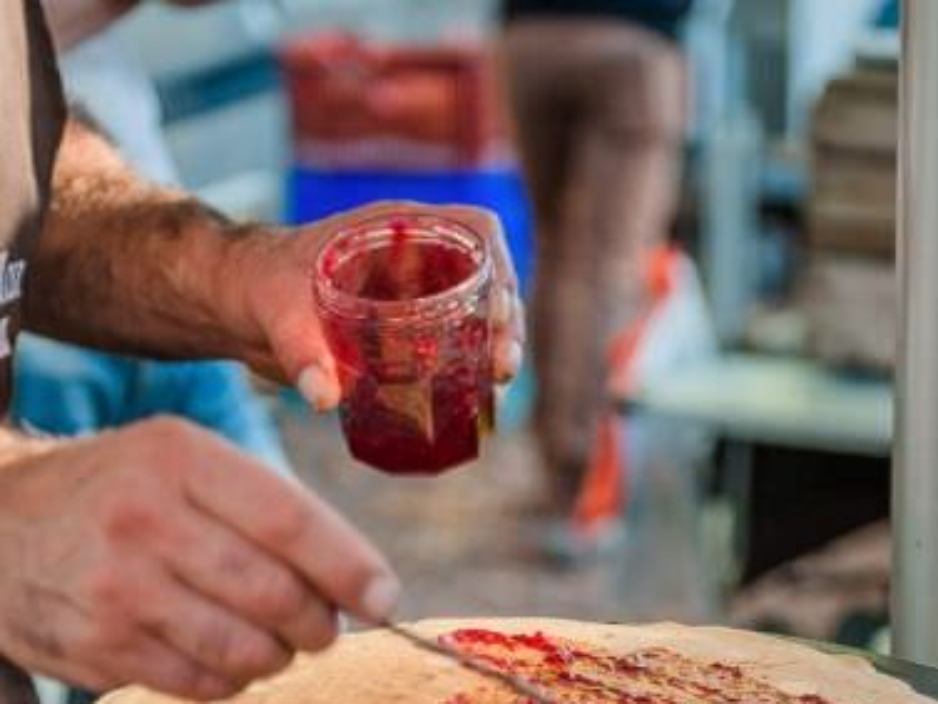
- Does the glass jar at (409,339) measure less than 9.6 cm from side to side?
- Yes
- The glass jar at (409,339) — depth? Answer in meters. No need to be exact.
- Around 1.70 m.
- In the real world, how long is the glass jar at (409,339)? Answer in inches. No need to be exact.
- Approximately 4 in.
